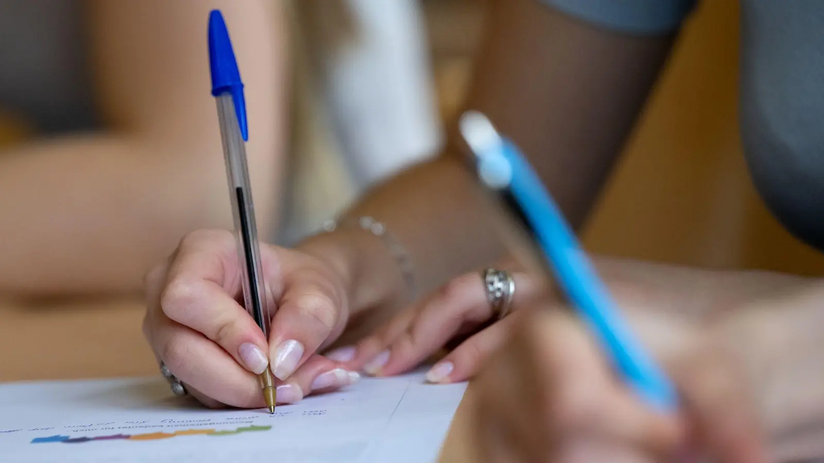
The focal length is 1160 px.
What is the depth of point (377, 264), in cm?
54.1
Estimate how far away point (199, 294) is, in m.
0.42
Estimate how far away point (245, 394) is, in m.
0.41
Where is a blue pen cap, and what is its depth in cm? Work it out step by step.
Pixel: (225, 68)
Edges: (212, 10), (245, 140)
Size in the image = sqrt((245 - 212)^2 + (140 - 10)^2) = 134 px
Real size: about 5.0 cm
Distance from the camera = focal length * real size / size in the image = 1160 * 5.0 / 134 = 43.3 cm
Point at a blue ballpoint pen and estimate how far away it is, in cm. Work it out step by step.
Pixel: (238, 178)
Edges: (215, 10), (271, 412)
Size in the image = sqrt((271 - 215)^2 + (412 - 10)^2) = 406 px
Real size: about 15.0 cm
Distance from the camera = focal length * real size / size in the image = 1160 * 15.0 / 406 = 42.9 cm
